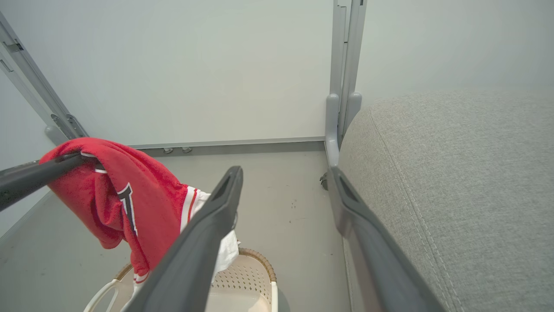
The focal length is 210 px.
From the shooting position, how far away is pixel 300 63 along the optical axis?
621mm

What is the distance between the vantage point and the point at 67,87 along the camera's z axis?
0.712m

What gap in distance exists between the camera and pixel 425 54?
0.579 m

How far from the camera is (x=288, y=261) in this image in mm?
514

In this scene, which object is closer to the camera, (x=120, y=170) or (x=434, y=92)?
(x=120, y=170)

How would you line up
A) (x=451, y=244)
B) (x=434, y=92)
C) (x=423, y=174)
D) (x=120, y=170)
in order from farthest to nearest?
(x=434, y=92) > (x=423, y=174) > (x=120, y=170) > (x=451, y=244)

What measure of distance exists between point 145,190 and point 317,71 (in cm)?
56.2

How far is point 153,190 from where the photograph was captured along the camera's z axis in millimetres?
244

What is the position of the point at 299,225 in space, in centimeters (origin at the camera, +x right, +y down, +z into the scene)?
(6.5, 19.6, 58.6)

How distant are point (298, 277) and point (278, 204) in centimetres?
21.5

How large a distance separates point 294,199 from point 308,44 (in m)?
0.450

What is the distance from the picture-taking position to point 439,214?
0.205 m

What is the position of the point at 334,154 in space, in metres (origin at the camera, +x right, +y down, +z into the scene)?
(0.189, -0.001, 0.693)

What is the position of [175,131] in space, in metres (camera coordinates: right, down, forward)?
(-0.383, -0.087, 0.804)

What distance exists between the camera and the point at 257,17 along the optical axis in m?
0.555

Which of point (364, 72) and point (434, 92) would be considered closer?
point (434, 92)

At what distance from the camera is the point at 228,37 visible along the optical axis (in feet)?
1.935

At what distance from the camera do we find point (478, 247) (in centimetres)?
17.2

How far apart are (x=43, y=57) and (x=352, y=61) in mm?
979

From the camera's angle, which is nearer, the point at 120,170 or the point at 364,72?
the point at 120,170

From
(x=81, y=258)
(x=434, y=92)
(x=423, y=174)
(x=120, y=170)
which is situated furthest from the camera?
(x=81, y=258)

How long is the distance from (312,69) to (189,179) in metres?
0.571

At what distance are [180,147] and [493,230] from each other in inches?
38.84
